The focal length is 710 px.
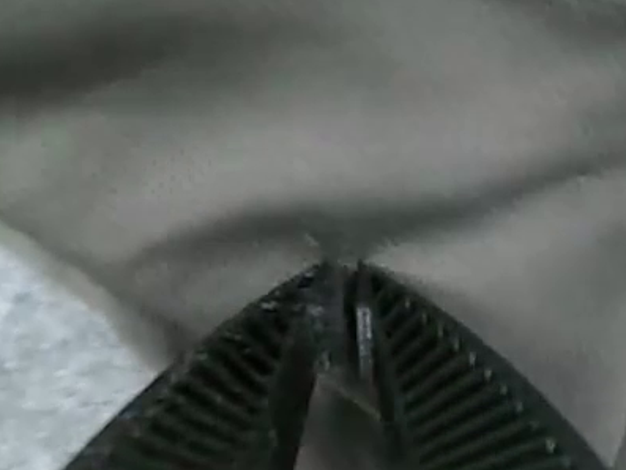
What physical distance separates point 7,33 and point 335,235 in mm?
58

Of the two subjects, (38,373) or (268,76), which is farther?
(38,373)

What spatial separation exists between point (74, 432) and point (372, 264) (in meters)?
0.065

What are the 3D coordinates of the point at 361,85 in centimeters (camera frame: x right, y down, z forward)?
(0.8, -2.3, 11.0)

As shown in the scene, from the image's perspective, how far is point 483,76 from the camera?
110 millimetres

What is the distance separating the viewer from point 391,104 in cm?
11.1

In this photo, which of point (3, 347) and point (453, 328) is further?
point (3, 347)

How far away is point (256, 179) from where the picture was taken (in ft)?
0.377

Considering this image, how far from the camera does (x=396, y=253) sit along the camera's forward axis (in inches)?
4.78

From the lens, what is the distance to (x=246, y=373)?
10.5cm

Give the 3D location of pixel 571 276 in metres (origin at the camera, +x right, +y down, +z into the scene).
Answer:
(0.044, 0.007, 0.121)

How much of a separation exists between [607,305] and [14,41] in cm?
10.4

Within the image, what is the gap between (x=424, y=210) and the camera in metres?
0.117

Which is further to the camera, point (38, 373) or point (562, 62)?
point (38, 373)

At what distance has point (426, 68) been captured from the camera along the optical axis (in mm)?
109

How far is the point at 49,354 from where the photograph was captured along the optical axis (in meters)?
0.131

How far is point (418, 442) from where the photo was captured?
9.3cm

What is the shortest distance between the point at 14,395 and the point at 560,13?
0.114m

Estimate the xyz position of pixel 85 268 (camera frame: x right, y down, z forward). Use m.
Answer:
(-0.037, 0.005, 0.120)

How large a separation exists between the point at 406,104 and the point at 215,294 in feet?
0.147

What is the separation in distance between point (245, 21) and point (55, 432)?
3.34 inches
